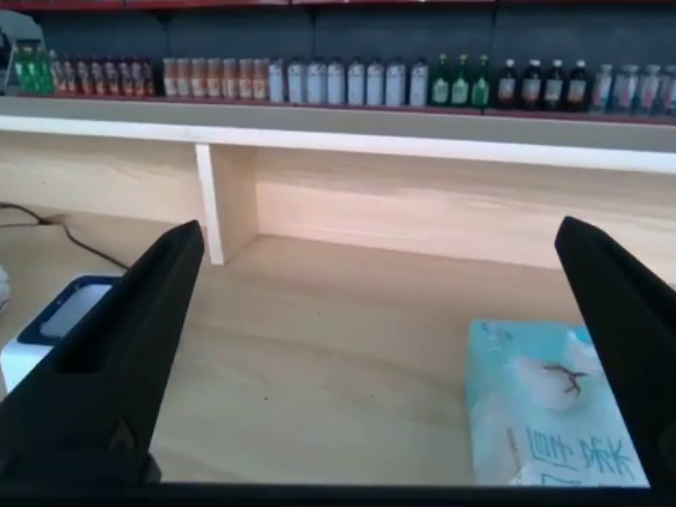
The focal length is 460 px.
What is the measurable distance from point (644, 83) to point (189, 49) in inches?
78.23

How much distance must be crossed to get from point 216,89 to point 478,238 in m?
1.907

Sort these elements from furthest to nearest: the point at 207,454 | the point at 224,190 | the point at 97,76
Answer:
the point at 97,76
the point at 224,190
the point at 207,454

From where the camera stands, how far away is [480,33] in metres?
1.839

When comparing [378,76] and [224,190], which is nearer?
[224,190]

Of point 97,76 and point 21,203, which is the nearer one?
point 21,203

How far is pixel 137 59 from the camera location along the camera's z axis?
7.409 feet

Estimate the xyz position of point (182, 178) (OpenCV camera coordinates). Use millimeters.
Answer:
(-223, -108, 665)

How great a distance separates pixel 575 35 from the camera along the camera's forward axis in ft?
5.658

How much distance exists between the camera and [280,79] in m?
2.061

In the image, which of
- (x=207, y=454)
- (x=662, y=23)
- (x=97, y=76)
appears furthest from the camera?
(x=97, y=76)

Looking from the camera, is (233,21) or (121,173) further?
(233,21)

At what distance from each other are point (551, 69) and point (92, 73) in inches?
81.62

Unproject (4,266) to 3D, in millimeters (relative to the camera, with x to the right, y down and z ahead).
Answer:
(-419, 17, 585)

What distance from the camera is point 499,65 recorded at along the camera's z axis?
1860mm

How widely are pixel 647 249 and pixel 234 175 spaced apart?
1.612 ft

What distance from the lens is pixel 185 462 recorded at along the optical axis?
294 millimetres

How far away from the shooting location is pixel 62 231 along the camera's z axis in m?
0.675

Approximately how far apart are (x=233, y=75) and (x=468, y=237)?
73.07 inches

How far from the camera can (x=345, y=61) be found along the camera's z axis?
207.8cm

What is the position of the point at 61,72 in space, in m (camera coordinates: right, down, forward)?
(-1.345, -0.881, 2.253)

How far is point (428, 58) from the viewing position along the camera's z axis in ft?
6.428

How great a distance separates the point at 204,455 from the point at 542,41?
1.975 metres
